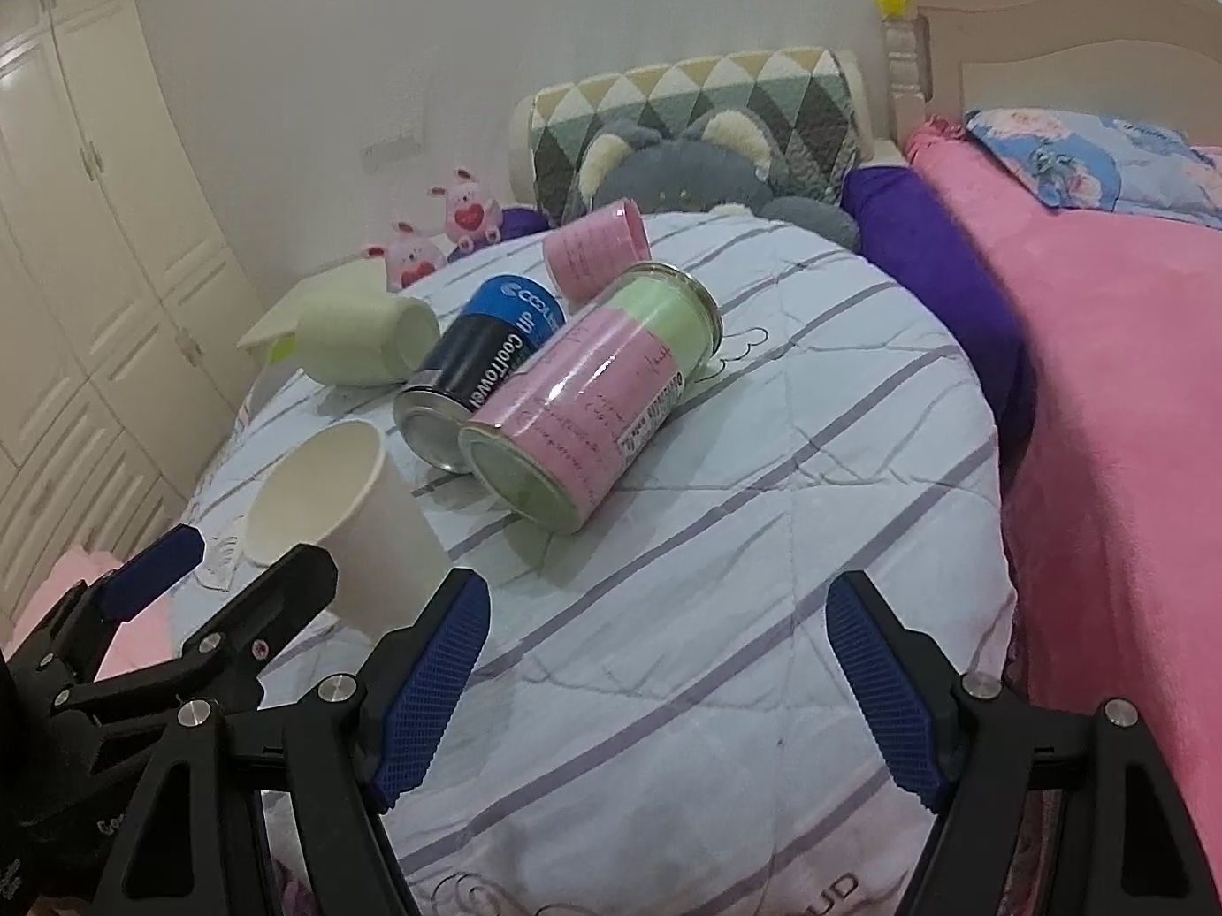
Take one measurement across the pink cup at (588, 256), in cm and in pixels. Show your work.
True span ~ 7.4 cm
Edges: (550, 275), (644, 230)
Apparent span = sqrt((644 - 550)**2 + (275 - 230)**2) = 104 px
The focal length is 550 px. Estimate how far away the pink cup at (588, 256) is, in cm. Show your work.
Distance = focal length * true span / apparent span = 550 * 7.4 / 104 = 39.1 cm
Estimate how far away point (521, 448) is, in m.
0.203
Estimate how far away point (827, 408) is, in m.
0.259
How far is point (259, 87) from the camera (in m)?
1.049
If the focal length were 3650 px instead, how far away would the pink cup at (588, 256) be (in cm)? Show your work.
Distance = focal length * true span / apparent span = 3650 * 7.4 / 104 = 259.7 cm
